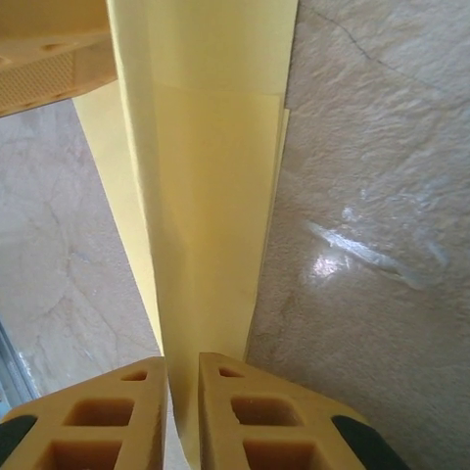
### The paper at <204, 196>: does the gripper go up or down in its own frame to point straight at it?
up

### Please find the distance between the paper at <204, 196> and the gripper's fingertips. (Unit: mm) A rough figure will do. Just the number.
43

